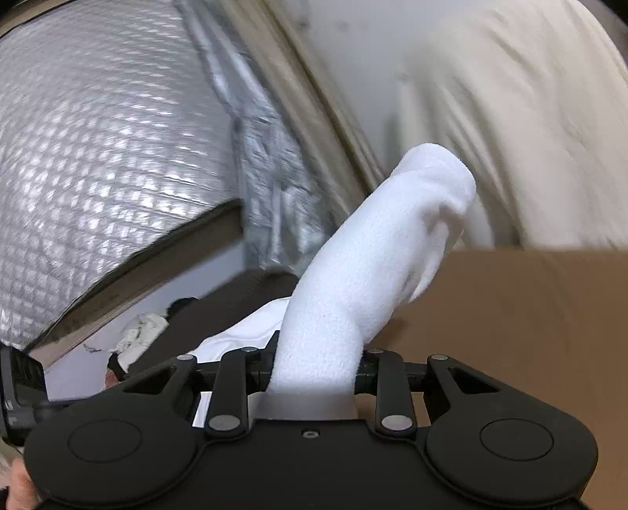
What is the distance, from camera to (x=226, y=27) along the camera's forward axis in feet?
3.261

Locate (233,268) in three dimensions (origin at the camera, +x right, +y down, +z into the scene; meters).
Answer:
(-0.317, -0.004, 1.189)

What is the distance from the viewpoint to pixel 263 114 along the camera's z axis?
108.6 cm

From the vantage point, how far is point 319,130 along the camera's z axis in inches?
46.32

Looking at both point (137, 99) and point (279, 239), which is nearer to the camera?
point (137, 99)

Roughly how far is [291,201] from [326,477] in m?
1.190

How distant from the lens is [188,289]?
1.070 meters

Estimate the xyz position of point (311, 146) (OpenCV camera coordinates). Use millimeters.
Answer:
(1, -511, 1160)

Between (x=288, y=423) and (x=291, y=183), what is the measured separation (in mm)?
1193

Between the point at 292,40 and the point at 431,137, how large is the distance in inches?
34.92

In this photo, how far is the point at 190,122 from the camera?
88.4 cm

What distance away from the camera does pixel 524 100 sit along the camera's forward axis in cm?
47.9

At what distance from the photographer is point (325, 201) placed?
1.256 meters

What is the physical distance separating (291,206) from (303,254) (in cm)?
20.3

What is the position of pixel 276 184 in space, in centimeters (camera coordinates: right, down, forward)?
(-14.2, -34.3, 115.5)

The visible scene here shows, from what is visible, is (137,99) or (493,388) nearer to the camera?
(493,388)

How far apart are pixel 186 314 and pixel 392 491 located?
1.969 feet

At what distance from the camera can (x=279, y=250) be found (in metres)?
1.156

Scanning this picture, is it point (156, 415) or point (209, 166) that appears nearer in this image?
point (156, 415)

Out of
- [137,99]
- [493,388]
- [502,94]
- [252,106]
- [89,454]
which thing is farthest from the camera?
[252,106]

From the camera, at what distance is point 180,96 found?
87.6cm

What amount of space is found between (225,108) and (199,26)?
496mm

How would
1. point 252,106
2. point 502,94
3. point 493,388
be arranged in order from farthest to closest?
point 252,106 → point 502,94 → point 493,388
